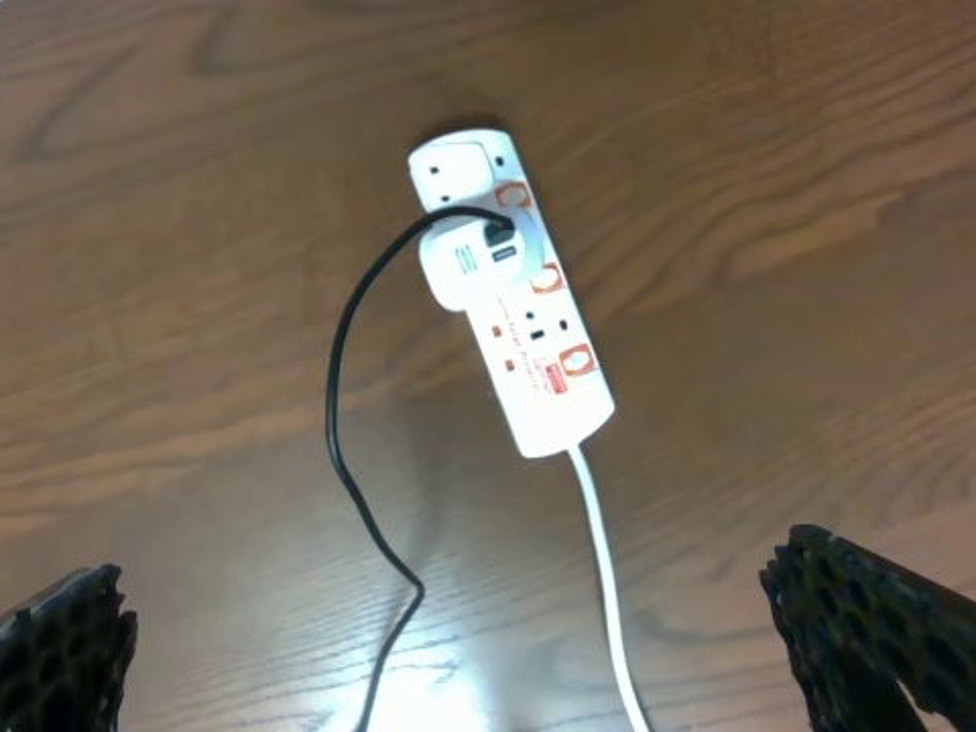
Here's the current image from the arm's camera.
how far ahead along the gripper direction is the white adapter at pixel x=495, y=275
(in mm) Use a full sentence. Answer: The forward offset of the white adapter at pixel x=495, y=275 from the gripper's fingertips along the gripper's pointing direction is 292 millimeters.
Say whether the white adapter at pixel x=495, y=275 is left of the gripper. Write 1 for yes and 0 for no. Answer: 0
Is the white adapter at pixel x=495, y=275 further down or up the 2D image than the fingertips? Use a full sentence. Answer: In the 2D image, the white adapter at pixel x=495, y=275 appears further up.
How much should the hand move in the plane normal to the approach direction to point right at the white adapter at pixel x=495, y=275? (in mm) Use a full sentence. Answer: To line the gripper up with the white adapter at pixel x=495, y=275 in its own frame, it should move 39 millimeters right and 40 millimeters down.
